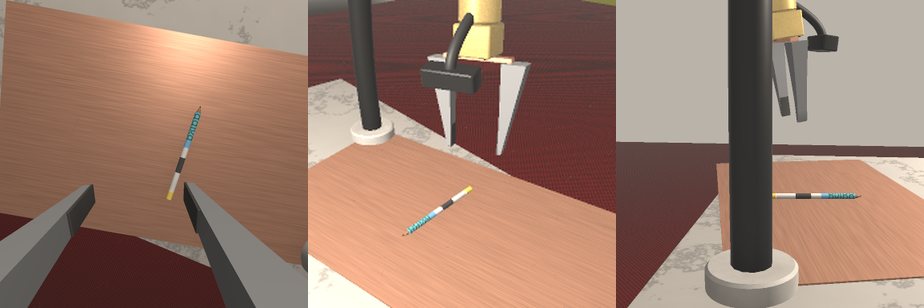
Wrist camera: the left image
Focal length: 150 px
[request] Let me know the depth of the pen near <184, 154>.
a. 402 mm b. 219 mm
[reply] b. 219 mm
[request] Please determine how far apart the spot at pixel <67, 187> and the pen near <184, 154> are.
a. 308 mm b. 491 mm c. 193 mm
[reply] c. 193 mm
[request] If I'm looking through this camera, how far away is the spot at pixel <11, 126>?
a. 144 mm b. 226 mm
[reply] b. 226 mm
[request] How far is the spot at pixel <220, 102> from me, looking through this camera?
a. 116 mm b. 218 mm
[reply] b. 218 mm
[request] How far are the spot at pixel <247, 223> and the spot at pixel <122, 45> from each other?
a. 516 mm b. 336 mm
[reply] b. 336 mm
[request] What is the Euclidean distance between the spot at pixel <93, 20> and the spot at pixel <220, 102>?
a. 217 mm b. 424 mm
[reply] a. 217 mm
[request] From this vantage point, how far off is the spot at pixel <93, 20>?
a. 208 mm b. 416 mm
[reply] a. 208 mm
